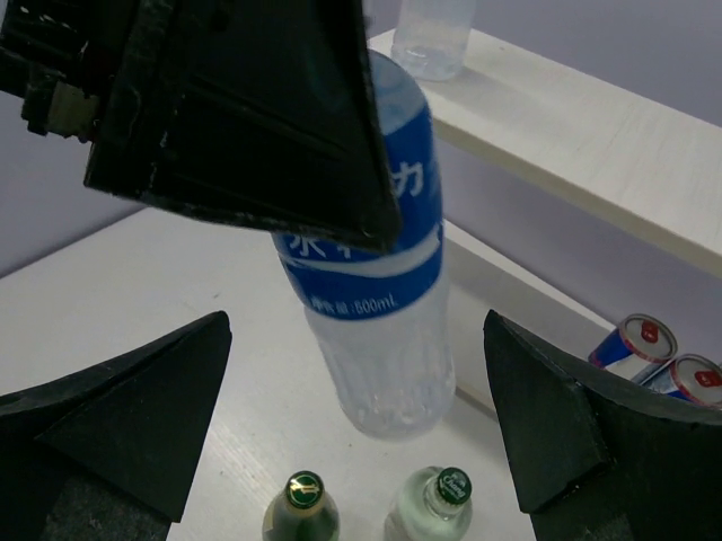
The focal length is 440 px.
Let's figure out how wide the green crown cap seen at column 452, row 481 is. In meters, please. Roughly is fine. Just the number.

0.03

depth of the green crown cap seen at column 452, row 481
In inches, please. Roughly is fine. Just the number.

13

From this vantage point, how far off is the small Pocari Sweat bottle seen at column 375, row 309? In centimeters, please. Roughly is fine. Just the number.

15

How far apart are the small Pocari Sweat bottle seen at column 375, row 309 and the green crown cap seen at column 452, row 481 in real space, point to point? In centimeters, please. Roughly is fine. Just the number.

25

